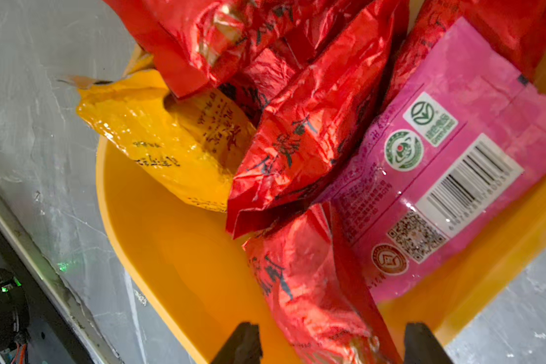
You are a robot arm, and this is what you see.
- If the pink sachet at 468,135 is dragged toward the red sachet at 304,265, which side of the pink sachet at 468,135 leads, left or right?
- Left.
- When adding a border on one side to centre the pink sachet at 468,135, which side is left without a border, right or left?
- Left.
